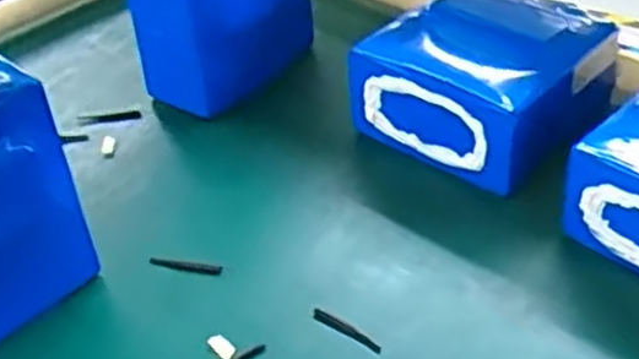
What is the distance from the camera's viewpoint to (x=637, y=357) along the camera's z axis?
19.70 inches

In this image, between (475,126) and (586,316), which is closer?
(586,316)

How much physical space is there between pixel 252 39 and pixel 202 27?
0.195 ft

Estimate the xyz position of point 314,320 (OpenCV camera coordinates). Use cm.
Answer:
(-0.3, 8.6, 54.1)

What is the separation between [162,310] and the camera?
564 mm

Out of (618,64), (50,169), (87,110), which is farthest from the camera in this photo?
(87,110)

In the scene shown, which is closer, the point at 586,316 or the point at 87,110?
the point at 586,316

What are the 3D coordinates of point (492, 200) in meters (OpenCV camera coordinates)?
(0.120, 0.014, 0.610)

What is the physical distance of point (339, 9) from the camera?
2.524 feet

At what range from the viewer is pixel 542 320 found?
52.7 centimetres

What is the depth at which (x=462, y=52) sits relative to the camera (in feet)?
2.04

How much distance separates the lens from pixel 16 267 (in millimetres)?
537

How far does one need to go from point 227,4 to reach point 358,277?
9.47 inches

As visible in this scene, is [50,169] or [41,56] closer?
[50,169]

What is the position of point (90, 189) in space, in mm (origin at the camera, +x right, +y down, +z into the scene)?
(-168, 7, 664)

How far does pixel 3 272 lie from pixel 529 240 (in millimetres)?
328

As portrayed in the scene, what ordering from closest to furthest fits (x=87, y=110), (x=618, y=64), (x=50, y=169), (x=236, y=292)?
(x=50, y=169) < (x=236, y=292) < (x=618, y=64) < (x=87, y=110)

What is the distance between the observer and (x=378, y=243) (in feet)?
1.95

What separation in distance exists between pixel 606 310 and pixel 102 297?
31.7cm

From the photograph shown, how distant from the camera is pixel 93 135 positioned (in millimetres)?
717

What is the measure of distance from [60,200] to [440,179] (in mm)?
257

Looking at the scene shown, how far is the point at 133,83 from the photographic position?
76.9 centimetres

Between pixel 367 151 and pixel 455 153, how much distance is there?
0.07 meters
